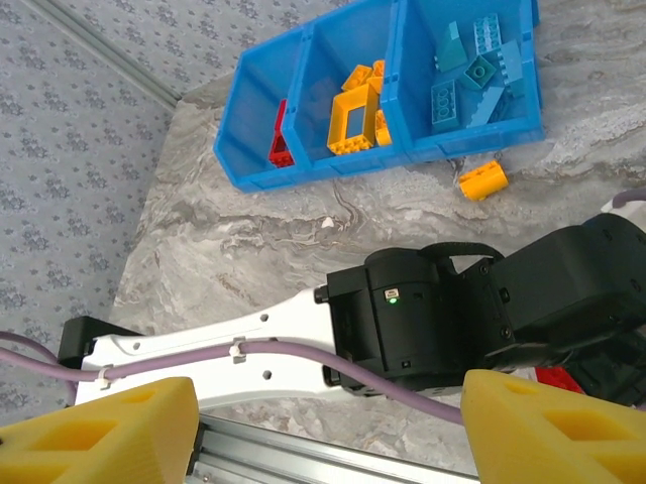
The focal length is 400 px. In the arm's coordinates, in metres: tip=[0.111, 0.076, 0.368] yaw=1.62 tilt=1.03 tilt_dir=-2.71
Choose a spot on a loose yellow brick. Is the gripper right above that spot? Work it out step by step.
Loose yellow brick: pixel (481, 179)
Going straight down, the gripper lands at: (535, 425)
Gap right in the image: about 0.009 m (as if seen from straight overhead; perspective puts the point's pixel left of the landing spot)
Gap up in the image: about 0.252 m
Image right, in the arm's axes = (cos(yaw), sin(yaw)) = (cos(1.62), sin(1.62)) = (-0.049, 0.999)
Image up, in the arm's axes = (-sin(yaw), cos(yaw)) = (-0.999, -0.049)
Move = gap right * image right + gap up * image up = 0.009 * (-0.049, 0.999) + 0.252 * (-0.999, -0.049) = (-0.252, -0.003) m
Goal = tip + move = (0.111, 0.076) + (-0.252, -0.003) = (-0.141, 0.073) m
Length of the move = sqrt((-0.252)^2 + (-0.003)^2) = 0.252 m
Lined up (within 0.02 m)? 0.252 >= 0.02, so no
